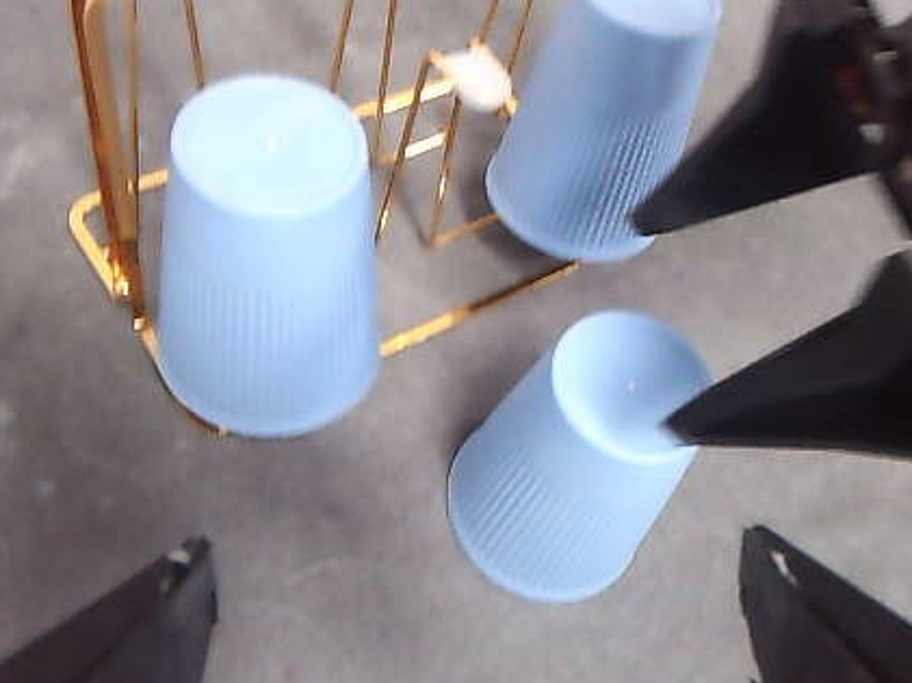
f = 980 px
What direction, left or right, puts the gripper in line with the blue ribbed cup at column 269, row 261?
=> left
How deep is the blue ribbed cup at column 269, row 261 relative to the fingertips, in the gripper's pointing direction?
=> roughly 0.176 m
